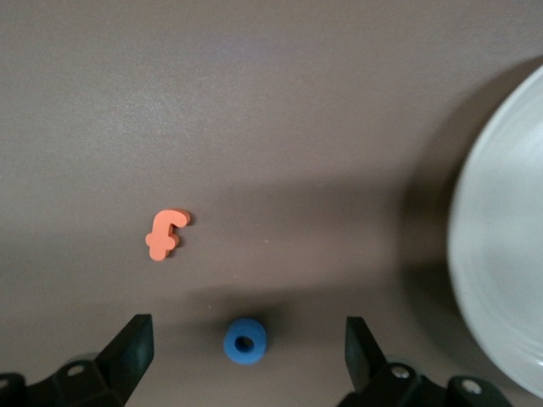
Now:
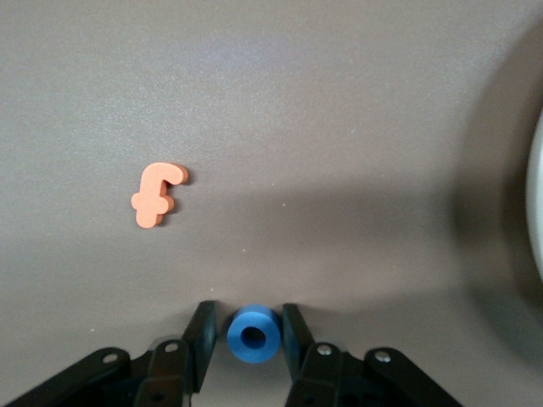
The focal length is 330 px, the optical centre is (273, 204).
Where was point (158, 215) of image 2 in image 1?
[166, 250]
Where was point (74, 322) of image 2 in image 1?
[99, 333]
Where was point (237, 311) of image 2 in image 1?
[230, 323]
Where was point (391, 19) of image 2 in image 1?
[346, 99]
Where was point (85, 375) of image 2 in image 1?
on the gripper
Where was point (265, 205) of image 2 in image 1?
[251, 241]
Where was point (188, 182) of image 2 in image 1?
[191, 223]
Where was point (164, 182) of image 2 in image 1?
[171, 225]
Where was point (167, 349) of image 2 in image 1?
on the gripper
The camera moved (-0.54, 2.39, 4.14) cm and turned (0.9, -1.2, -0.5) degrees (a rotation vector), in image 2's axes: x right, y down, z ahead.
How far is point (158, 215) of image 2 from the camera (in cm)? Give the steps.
Match in image 1: (166, 250)
Lens distortion: small
Corrected for the turn = (166, 250) rotated by (-0.9, 1.2, 0.5) degrees = (173, 254)
Disparity in y = 254 - 215 = 39 px
Pixels from centre = 254 - 204 = 50 px
Depth = (focal length * move down - pixels from centre * move ahead) / disparity = (330 * 2.39 - 50 * 4.14) / 39 = (788.7 - 207) / 39 = 581.7 / 39 = 14.9 cm
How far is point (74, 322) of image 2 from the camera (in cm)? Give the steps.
Match in image 1: (99, 333)
Lens distortion: small
Corrected for the turn = (99, 333) rotated by (-0.9, 1.2, 0.5) degrees = (106, 336)
Disparity in x = 106 - 74 = 32 px
Pixels from centre = 106 - 273 = -167 px
Depth = (focal length * move right - pixels from centre * move ahead) / disparity = (330 * (-0.54) - (-167) * 4.14) / 32 = (-178.2 - (-691.38)) / 32 = 513.18 / 32 = 16.0 cm
